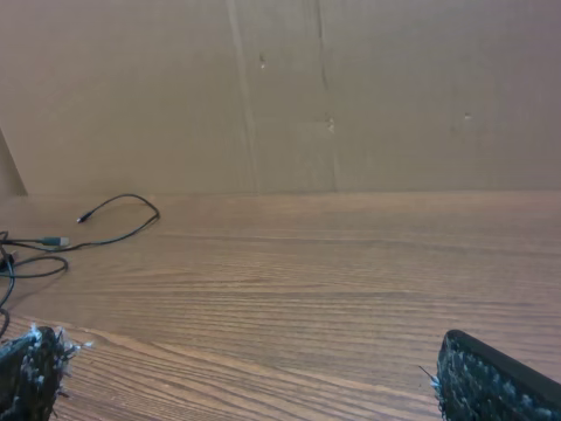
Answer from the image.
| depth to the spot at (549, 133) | 52.2 cm |
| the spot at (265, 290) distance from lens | 43.1 cm |
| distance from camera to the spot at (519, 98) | 51.5 cm |
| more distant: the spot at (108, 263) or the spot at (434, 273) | The spot at (108, 263) |
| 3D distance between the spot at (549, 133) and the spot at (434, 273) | 27.7 cm |
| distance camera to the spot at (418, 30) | 52.0 cm |
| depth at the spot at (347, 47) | 55.7 cm |
